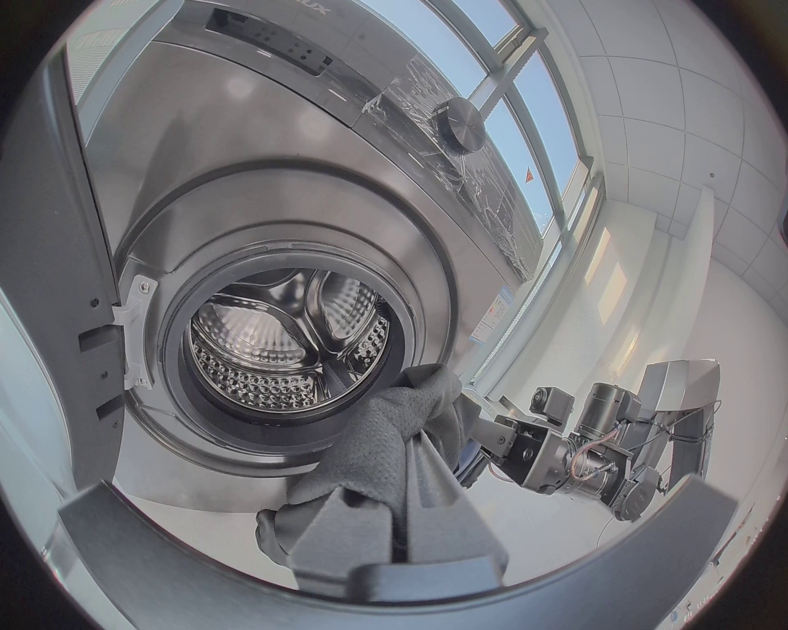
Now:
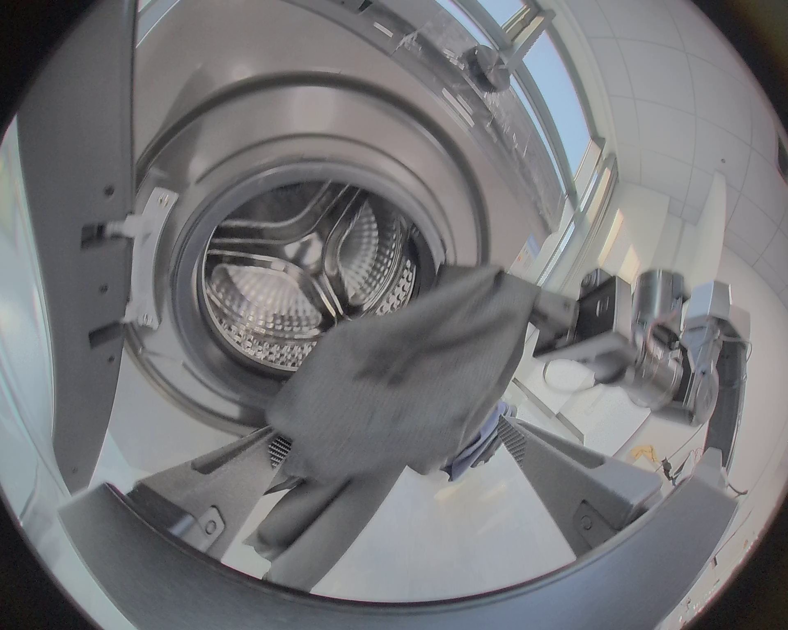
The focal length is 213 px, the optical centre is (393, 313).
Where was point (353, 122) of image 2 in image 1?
[317, 205]
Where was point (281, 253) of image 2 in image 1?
[266, 294]
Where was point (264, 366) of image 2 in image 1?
[248, 410]
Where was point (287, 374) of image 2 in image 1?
[269, 418]
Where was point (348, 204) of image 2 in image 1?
hidden
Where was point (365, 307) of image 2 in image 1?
[347, 341]
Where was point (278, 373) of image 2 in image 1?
[261, 416]
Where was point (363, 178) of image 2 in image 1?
[328, 262]
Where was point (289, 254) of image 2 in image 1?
[275, 294]
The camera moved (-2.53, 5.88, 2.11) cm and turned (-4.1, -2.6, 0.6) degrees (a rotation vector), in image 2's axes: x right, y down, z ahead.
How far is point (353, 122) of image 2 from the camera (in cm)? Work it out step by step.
Same point in image 1: (317, 205)
Lens distortion: too large to triangulate
Depth by eye ≈ 14.2 cm
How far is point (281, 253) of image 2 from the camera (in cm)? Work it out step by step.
Same point in image 1: (266, 294)
Lens distortion: too large to triangulate
Depth by eye ≈ 42.3 cm
